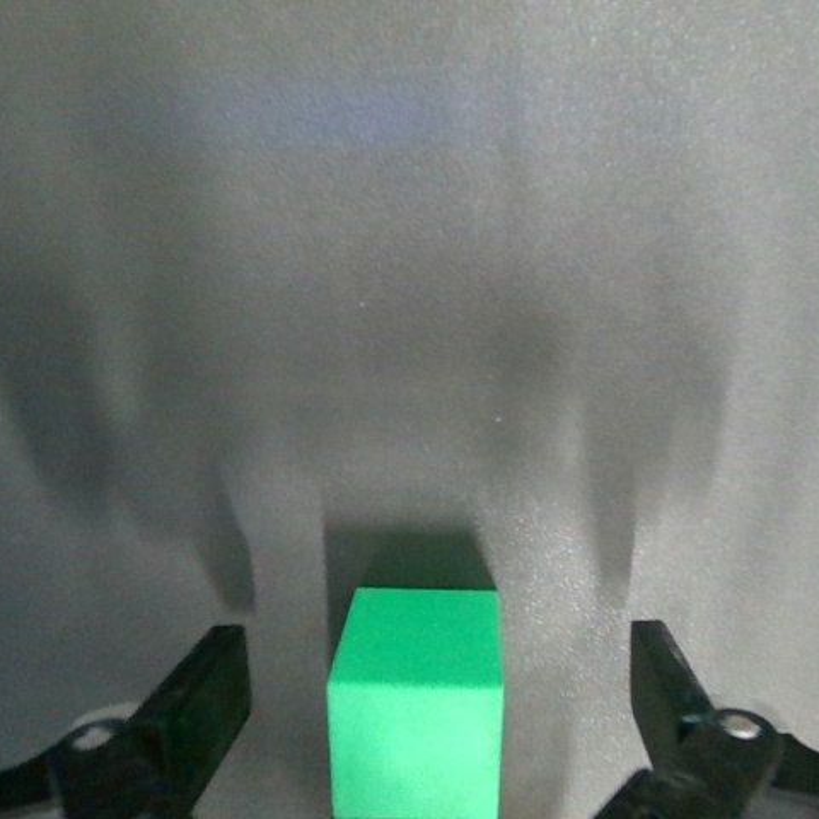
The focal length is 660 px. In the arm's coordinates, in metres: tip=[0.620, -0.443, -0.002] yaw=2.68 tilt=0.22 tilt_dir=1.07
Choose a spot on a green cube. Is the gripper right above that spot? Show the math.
Green cube: pixel (418, 700)
Spot straight below the gripper: (441, 666)
Gap right in the image ≈ -0.001 m
Gap up in the image ≈ 0.021 m (as if seen from straight overhead; perspective puts the point's pixel below the landing spot)
Image right, in the arm's axes = (cos(yaw), sin(yaw)) = (cos(2.68), sin(2.68)) = (-0.895, 0.445)
Image up, in the arm's axes = (-sin(yaw), cos(yaw)) = (-0.445, -0.895)
Move = gap right × image right + gap up × image up = -0.001 × (-0.895, 0.445) + 0.021 × (-0.445, -0.895) = (-0.008, -0.019) m
Goal = tip + move = (0.620, -0.443) + (-0.008, -0.019) = (0.612, -0.462) m
Distance to move = √((-0.008)² + (-0.019)²) = 0.021 m
Lined up (within 0.02 m)? 0.021 ≥ 0.02, so no
